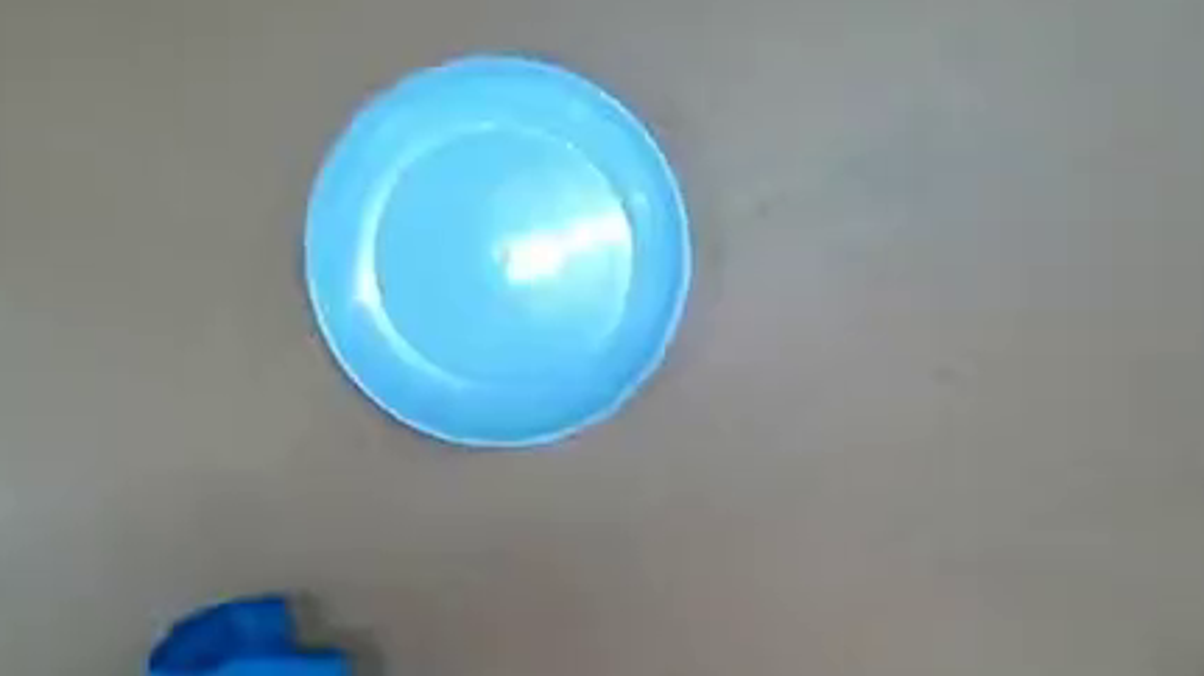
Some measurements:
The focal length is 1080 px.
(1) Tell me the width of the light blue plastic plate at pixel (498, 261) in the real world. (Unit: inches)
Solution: 7.8 in
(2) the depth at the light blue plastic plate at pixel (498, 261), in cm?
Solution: 57.1 cm
